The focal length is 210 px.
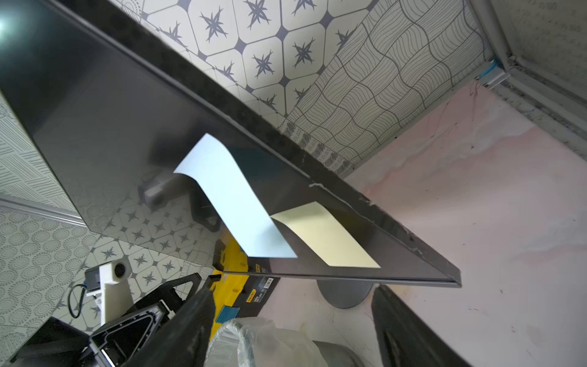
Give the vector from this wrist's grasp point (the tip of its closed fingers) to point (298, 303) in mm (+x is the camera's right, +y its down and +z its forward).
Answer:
(24, 301, 533)

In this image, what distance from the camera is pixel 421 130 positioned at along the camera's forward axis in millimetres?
506

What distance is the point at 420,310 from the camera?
0.376 m

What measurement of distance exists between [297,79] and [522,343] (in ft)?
1.806

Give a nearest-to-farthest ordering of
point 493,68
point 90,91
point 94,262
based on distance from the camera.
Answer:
1. point 90,91
2. point 493,68
3. point 94,262

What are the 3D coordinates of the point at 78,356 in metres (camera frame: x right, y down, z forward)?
(-0.322, 0.249, 0.311)

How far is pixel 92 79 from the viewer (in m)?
0.080

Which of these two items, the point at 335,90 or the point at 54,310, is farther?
the point at 54,310

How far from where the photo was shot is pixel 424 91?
503 millimetres

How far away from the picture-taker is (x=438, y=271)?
0.193 m

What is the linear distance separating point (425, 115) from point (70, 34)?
2.011 feet

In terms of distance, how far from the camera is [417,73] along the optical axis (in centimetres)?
47.2

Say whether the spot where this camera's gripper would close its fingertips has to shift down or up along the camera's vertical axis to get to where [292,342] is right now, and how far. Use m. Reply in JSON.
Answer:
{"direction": "down", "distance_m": 0.190}

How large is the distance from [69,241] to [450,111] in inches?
50.42

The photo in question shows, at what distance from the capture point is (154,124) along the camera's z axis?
96 mm

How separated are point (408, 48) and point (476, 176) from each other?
27.8cm

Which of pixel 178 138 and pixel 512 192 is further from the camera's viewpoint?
pixel 512 192

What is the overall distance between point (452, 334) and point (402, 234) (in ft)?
1.030

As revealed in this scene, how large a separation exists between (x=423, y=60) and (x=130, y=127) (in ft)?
1.838

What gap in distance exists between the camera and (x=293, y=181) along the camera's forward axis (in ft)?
0.369

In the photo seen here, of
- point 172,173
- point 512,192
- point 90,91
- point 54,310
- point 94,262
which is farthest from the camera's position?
point 94,262

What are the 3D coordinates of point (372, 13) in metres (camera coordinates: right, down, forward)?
(0.157, -0.297, 0.393)

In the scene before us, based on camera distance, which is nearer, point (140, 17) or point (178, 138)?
point (178, 138)

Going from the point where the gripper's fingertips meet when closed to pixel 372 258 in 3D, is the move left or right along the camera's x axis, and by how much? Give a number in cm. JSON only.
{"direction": "right", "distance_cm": 7.3}

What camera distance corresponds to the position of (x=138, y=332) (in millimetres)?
276

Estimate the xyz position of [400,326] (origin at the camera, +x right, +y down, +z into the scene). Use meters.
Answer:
(0.038, 0.047, 0.072)

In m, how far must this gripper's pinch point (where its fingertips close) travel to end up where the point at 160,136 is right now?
0.098
